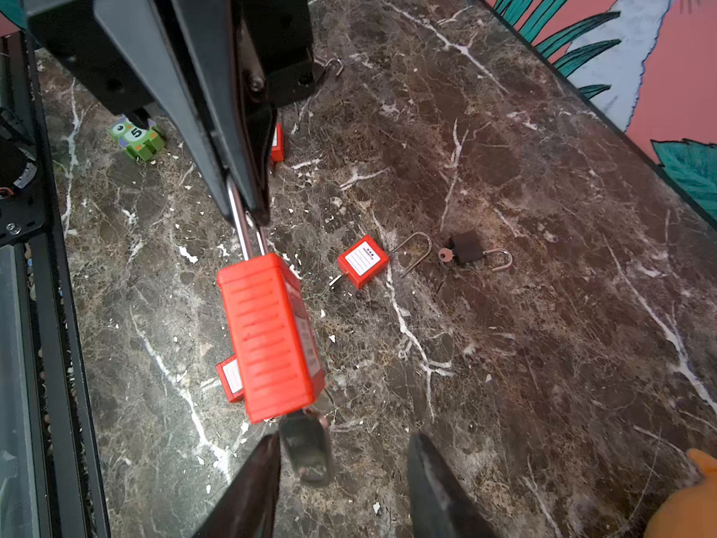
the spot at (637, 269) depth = 36.0cm.
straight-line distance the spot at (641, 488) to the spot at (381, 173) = 39.6cm.
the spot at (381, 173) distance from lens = 40.4cm.
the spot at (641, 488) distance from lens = 28.4cm.
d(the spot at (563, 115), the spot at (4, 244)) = 74.8cm.
